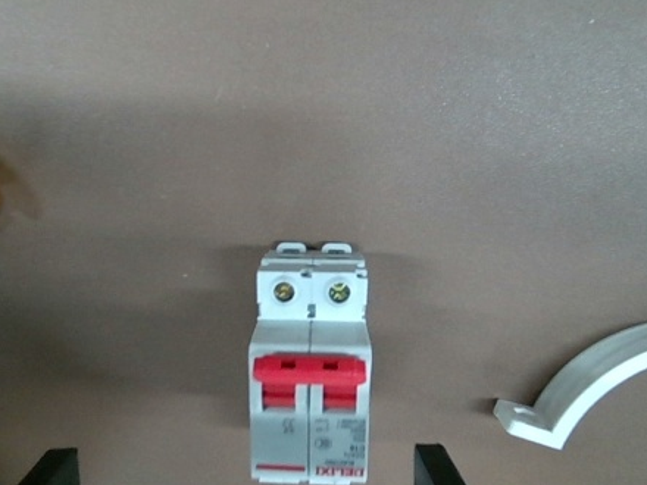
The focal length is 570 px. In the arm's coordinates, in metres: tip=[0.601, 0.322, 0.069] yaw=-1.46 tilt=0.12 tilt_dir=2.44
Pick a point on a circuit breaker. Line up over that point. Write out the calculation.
Circuit breaker: at (311, 363)
Going straight down, the gripper lands at: (250, 442)
Error right in the image: about 0.018 m
Error up in the image: about 0.026 m
Image right, in the arm's axes = (cos(yaw), sin(yaw)) = (cos(-1.46), sin(-1.46)) = (0.111, -0.994)
Image up, in the arm's axes = (-sin(yaw), cos(yaw)) = (0.994, 0.111)
Move = error right * image right + error up * image up = 0.018 * (0.111, -0.994) + 0.026 * (0.994, 0.111) = (0.028, -0.015) m
Goal = tip + move = (0.601, 0.322) + (0.028, -0.015) = (0.629, 0.307) m
Length of the move = sqrt(0.028^2 + (-0.015)^2) = 0.032 m
Already lined up (within 0.02 m)? 0.032 >= 0.02, so no
